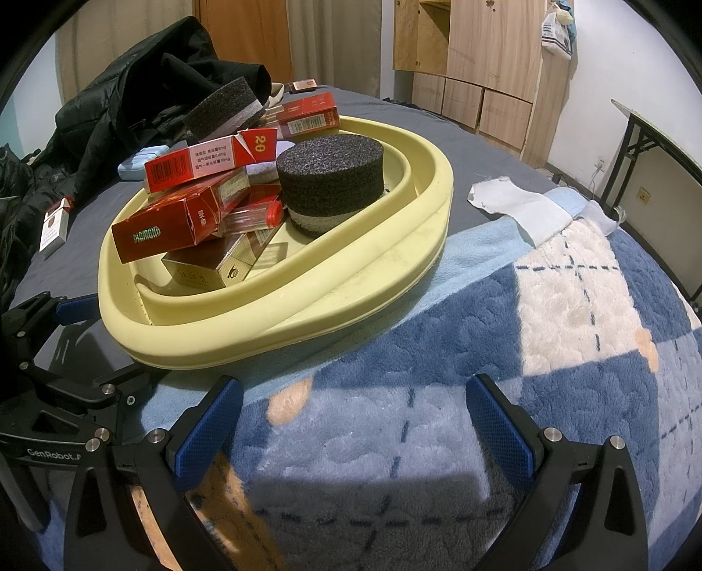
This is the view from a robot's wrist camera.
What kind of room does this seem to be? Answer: It looks like a bedroom, seen from over a bed.
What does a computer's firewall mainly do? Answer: Filters network traffic
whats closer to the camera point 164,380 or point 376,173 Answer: Point 164,380 is in front.
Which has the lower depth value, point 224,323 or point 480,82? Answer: point 224,323
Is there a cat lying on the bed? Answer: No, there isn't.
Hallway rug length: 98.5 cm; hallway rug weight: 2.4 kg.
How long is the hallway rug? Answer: 98.5 cm
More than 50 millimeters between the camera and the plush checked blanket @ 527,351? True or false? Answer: True
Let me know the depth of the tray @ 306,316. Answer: That's 96 millimeters.
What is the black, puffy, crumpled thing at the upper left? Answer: It looks like a black jacket or coat.
